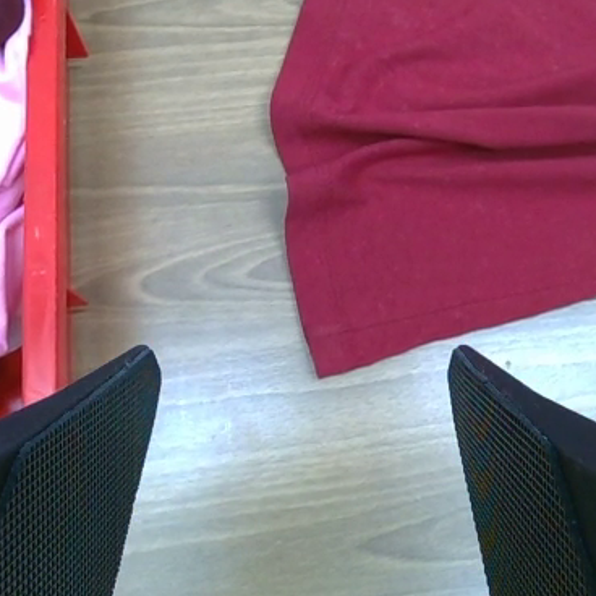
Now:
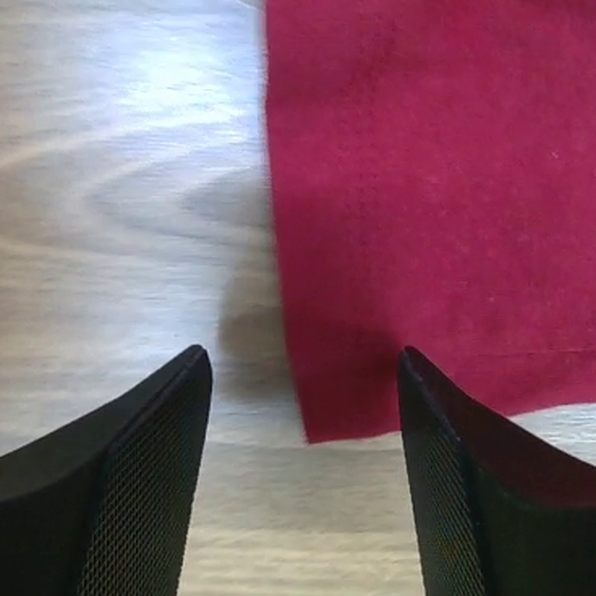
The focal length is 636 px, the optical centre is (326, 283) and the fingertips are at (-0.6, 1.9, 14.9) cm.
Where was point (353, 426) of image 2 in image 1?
[338, 368]
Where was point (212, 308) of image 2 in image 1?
[263, 320]
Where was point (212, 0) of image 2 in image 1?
[261, 195]
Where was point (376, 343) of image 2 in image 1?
[343, 323]
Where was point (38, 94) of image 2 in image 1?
[184, 235]
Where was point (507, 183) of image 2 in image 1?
[384, 247]
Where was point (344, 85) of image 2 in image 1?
[313, 214]
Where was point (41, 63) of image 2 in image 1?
[186, 223]
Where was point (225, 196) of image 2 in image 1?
[267, 269]
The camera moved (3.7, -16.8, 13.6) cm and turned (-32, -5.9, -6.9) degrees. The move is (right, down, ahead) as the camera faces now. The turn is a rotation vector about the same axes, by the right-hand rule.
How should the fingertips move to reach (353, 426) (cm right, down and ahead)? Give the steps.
Match in image 1: (338, 368)
Lens distortion: small
With the camera's turn undone = (338, 368) rotated by (32, 5.9, 6.9) degrees = (422, 0)
Shift in y = 0 - 426 = -426 px
Pixels from centre = 0 - 283 = -283 px
Depth = (focal length * move down - pixels from centre * move ahead) / shift = (636 * (-16.8) - (-283) * 13.6) / (-426) = (-10684.8 - (-3848.8)) / (-426) = -6836 / (-426) = 16.0 cm
Right of the camera = (x - centre x) * depth / focal length = (353 - 326) * 16.0 / 636 = 0.7 cm
Down from the camera = (y - centre y) * depth / focal length = (426 - 283) * 16.0 / 636 = 3.6 cm
From the fingertips = (right, down, depth) - fingertips = (0.7, 3.6, 16.0) - (-0.6, 1.9, 14.9) = (1.3, 1.7, 1.1) cm
Would the fingertips close on that exact spot? no
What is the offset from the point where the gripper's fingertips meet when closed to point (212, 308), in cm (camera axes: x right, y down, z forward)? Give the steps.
Match in image 1: (263, 320)
Lens distortion: small
With the camera's turn undone = (263, 320) rotated by (32, 5.9, 6.9) degrees = (346, -69)
Shift in y = -69 - 308 = -377 px
Pixels from centre = -69 - 283 = -352 px
Depth = (focal length * move down - pixels from centre * move ahead) / shift = (636 * (-16.8) - (-352) * 13.6) / (-377) = (-10684.8 - (-4787.2)) / (-377) = -5897.6 / (-377) = 15.6 cm
Right of the camera = (x - centre x) * depth / focal length = (212 - 326) * 15.6 / 636 = -2.8 cm
Down from the camera = (y - centre y) * depth / focal length = (308 - 283) * 15.6 / 636 = 0.6 cm
From the fingertips = (right, down, depth) - fingertips = (-2.8, 0.6, 15.6) - (-0.6, 1.9, 14.9) = (-2.2, -1.3, 0.7) cm
Would the fingertips close on that exact spot? maybe
